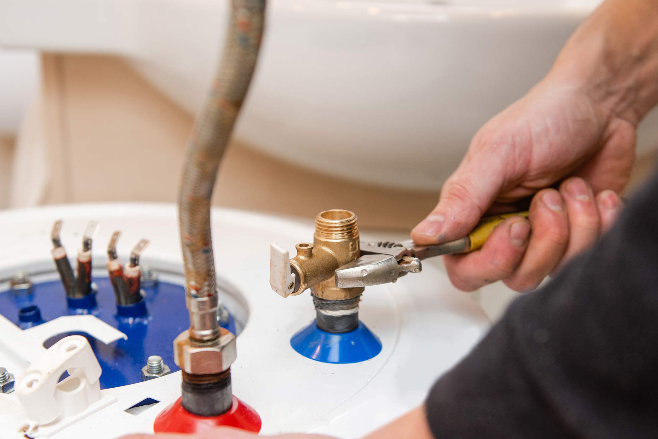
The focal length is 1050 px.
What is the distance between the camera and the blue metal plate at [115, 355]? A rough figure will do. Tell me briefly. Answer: Maybe 51 cm.
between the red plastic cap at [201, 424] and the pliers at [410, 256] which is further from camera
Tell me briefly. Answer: The pliers, I'd say.
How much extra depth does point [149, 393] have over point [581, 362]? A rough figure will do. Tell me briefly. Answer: Something like 13 cm.
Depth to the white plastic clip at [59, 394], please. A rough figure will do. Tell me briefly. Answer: About 44 cm.
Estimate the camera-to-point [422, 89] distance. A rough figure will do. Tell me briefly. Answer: Around 64 cm.
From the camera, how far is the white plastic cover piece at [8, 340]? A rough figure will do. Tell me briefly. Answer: I'd estimate 51 cm.
